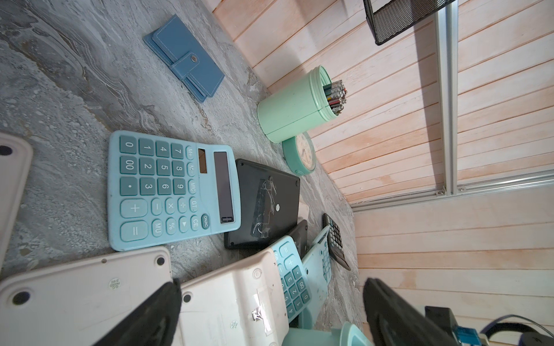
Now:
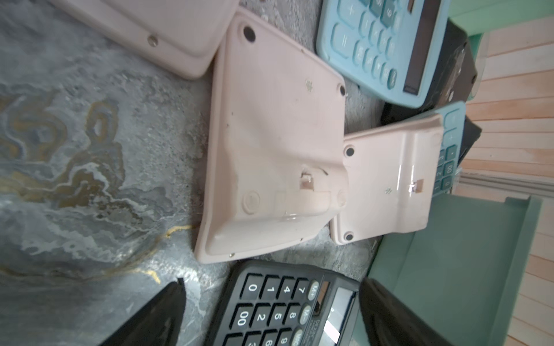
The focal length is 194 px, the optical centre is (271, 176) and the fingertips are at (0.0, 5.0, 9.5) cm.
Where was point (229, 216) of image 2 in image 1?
out of view
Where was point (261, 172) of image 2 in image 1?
out of view
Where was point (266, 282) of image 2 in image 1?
out of view
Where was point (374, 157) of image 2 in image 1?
[213, 296]
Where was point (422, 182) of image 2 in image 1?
[260, 310]
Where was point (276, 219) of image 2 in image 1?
out of view
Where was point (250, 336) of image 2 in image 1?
out of view
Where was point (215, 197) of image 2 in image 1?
out of view
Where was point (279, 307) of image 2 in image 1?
out of view
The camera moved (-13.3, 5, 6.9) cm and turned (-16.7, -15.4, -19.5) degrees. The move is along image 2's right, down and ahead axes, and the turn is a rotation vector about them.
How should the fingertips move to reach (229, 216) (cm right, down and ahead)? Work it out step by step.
Match in image 1: out of view, so can't triangulate
Depth by eye ≈ 9.8 cm
Right of the camera = (x - centre x) · depth / focal length = (229 - 271) · 9.8 / 194 = -2.1 cm
Down from the camera = (y - centre y) · depth / focal length = (216 - 176) · 9.8 / 194 = 2.0 cm
Offset = (right, down, depth) - fingertips = (-2.1, 2.0, 9.8) - (0.0, 5.0, 9.5) = (-2.1, -3.0, 0.3) cm
Is that point where the fingertips would close? no
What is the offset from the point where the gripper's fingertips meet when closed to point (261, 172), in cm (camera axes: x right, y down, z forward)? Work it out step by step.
Match in image 1: out of view, so can't triangulate
Depth by eye ≈ 10.8 cm
Right of the camera = (x - centre x) · depth / focal length = (261 - 271) · 10.8 / 194 = -0.6 cm
Down from the camera = (y - centre y) · depth / focal length = (172 - 176) · 10.8 / 194 = -0.2 cm
Offset = (right, down, depth) - fingertips = (-0.6, -0.2, 10.8) - (0.0, 5.0, 9.5) = (-0.6, -5.2, 1.3) cm
Is that point where the fingertips would close? no
